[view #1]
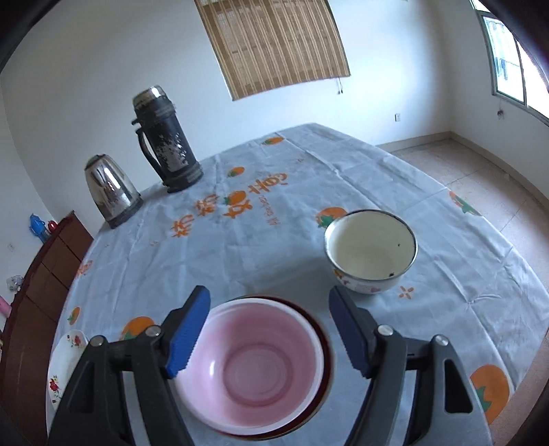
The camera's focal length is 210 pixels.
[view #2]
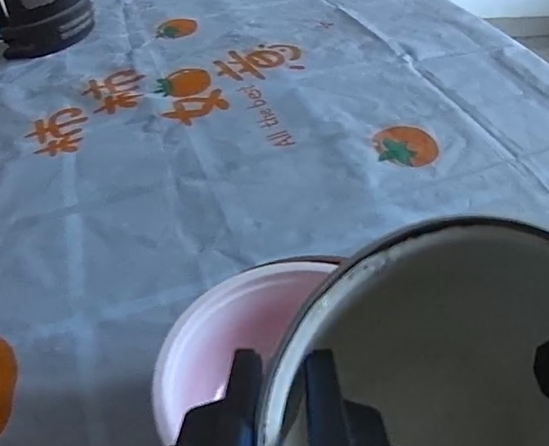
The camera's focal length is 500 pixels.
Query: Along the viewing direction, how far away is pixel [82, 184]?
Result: 37.2 cm.
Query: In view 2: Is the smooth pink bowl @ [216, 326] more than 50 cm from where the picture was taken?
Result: No.
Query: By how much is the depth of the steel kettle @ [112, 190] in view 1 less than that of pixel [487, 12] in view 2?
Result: 172.4 cm.
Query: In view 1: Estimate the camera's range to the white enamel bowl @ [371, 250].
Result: 25.1 cm.
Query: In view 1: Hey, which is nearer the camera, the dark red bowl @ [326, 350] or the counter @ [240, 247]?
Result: The dark red bowl.
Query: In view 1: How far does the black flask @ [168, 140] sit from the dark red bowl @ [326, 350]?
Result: 59.5 cm.
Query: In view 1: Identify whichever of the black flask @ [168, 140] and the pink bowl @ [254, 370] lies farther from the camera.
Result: The black flask.
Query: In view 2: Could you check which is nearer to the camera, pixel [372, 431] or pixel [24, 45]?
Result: Pixel [372, 431].
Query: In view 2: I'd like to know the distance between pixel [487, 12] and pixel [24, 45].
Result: 237.6 cm.
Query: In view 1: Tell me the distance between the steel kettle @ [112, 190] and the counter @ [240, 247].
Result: 53.3 cm.
